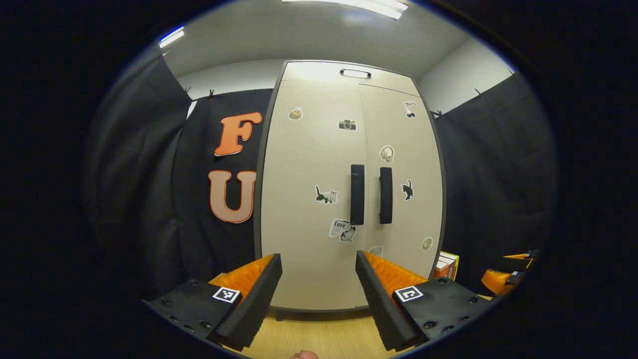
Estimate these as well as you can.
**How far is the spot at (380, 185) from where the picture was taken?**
It's 36.3cm away.

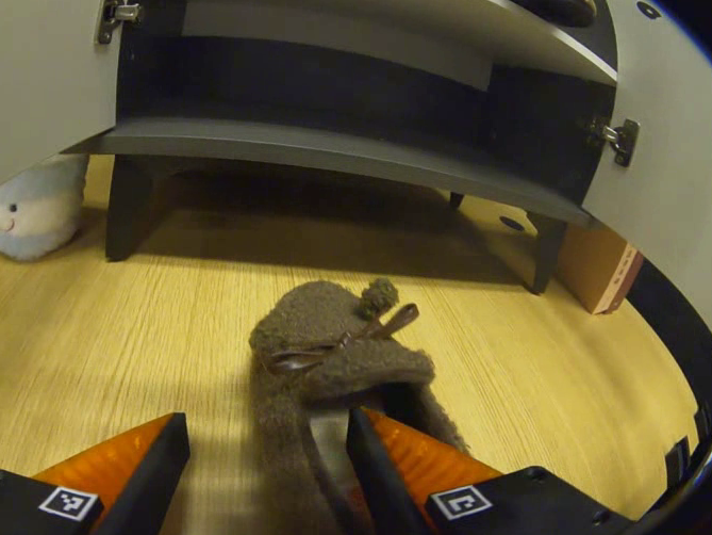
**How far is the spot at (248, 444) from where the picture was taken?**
It's 16.6cm away.

